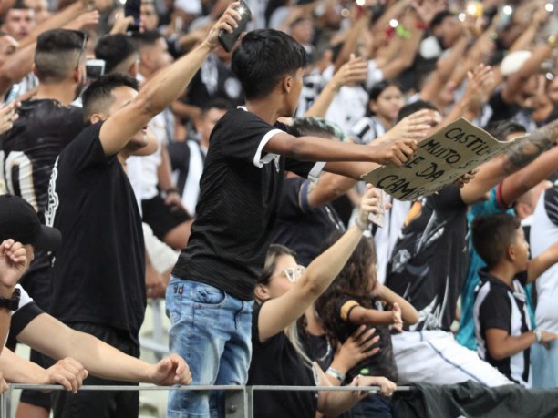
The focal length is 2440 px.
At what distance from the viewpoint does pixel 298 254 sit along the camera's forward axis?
43.1 feet

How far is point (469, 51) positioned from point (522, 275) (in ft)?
43.8

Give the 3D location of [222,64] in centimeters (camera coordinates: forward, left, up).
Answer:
(2389, 55, 142)

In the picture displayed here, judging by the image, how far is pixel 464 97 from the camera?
1462 centimetres

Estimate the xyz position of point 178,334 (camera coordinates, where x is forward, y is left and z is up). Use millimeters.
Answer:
(9442, 390, -487)

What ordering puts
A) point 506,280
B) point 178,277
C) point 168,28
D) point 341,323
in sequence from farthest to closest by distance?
point 168,28
point 506,280
point 341,323
point 178,277

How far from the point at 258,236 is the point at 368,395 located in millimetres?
1847

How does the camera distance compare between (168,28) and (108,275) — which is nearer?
(108,275)

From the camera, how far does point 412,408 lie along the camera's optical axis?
421 inches

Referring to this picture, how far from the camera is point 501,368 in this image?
13.8m

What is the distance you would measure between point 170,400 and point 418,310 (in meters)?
3.80

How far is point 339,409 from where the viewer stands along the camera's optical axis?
10.8 m

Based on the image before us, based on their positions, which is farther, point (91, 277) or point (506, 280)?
point (506, 280)

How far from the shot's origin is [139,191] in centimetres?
1646

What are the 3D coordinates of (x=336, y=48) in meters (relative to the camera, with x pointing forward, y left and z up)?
(25.16, -0.60, 1.66)

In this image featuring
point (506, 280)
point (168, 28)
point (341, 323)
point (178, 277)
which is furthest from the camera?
point (168, 28)

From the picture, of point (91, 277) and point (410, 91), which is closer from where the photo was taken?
point (91, 277)

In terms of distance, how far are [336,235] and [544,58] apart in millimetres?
10006

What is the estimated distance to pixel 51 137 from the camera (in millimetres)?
12755

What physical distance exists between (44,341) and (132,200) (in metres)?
1.59

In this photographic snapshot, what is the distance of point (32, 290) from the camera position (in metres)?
12.4

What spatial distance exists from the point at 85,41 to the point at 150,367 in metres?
4.53

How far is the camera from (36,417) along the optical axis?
432 inches
